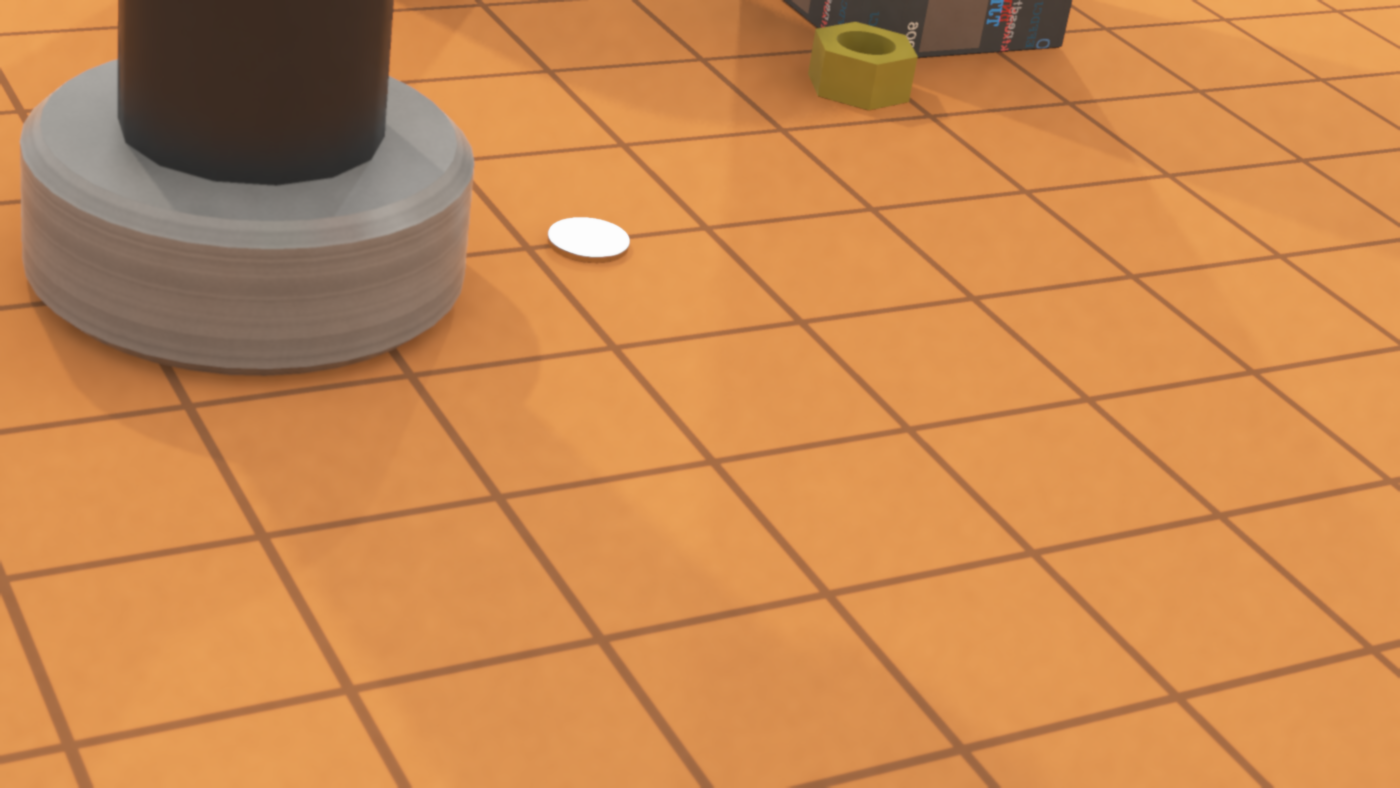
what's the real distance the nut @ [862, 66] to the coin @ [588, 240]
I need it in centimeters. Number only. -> 12.2
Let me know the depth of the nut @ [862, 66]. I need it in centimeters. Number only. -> 61.7
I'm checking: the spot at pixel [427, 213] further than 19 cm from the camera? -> Yes
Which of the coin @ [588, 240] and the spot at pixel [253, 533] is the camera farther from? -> coin @ [588, 240]
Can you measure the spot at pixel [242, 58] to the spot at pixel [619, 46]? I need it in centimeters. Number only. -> 20.6
